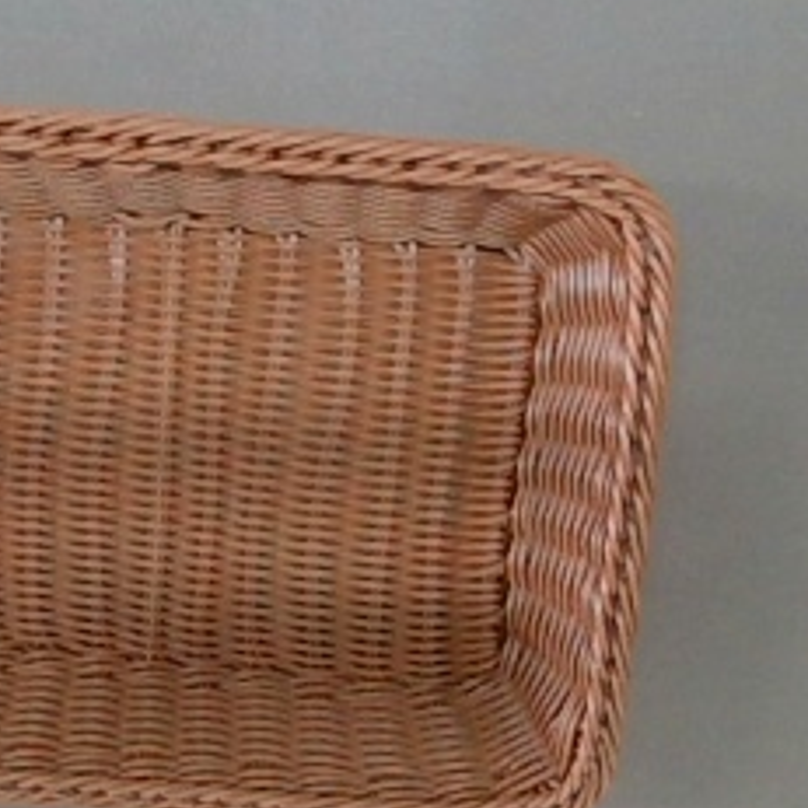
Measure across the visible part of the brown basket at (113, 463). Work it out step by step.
Physical size ≈ 23.9 cm
Opposite edges: (108, 806), (164, 120)
Apparent size = √((164 − 108)² + (806 − 120)²) = 688 px
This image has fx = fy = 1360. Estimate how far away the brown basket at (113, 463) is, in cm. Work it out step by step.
Depth = focal length × physical size / apparent size = 1360 × 23.9 / 688 = 47.2 cm
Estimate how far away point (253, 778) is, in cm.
48.5
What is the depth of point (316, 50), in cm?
48.9
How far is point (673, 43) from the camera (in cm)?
48.8
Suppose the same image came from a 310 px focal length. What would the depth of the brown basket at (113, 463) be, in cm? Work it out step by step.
Depth = focal length × physical size / apparent size = 310 × 23.9 / 688 = 10.8 cm
